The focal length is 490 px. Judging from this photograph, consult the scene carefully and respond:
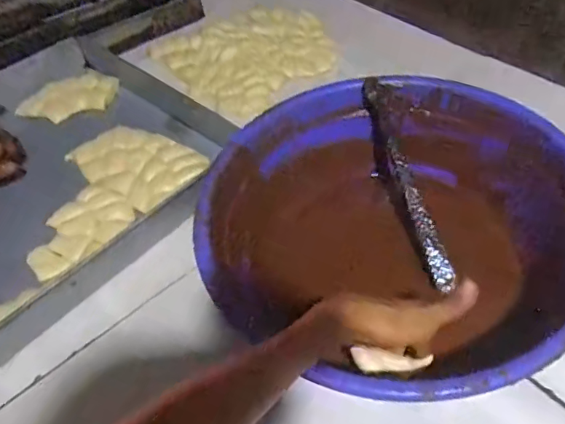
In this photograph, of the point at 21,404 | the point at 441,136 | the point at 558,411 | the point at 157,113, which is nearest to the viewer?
the point at 558,411

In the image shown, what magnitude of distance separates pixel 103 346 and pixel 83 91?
495 millimetres

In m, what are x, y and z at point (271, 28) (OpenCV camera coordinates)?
(-0.016, -0.369, 1.021)

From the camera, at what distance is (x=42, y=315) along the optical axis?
0.61m

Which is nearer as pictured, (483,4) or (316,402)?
(316,402)

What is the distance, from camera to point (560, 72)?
1139 mm

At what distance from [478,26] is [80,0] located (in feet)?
2.98

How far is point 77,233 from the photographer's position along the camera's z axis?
0.71 meters

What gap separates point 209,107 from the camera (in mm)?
872

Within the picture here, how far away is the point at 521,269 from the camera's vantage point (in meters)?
0.56

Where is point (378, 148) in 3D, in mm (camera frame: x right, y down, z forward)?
(138, -89, 689)

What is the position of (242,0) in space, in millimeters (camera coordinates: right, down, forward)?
(-78, -437, 1059)

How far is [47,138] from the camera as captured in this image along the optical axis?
3.031ft

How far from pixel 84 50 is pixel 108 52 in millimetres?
43

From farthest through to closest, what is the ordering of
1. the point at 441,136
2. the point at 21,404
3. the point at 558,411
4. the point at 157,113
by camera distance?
the point at 157,113 > the point at 441,136 > the point at 21,404 > the point at 558,411

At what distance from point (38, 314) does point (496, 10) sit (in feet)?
3.86

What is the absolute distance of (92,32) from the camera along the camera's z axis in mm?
995

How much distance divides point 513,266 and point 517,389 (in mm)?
145

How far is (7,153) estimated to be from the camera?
0.77 meters

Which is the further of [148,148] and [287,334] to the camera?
[148,148]

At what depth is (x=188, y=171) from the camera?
74.5 centimetres

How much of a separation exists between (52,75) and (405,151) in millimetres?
685
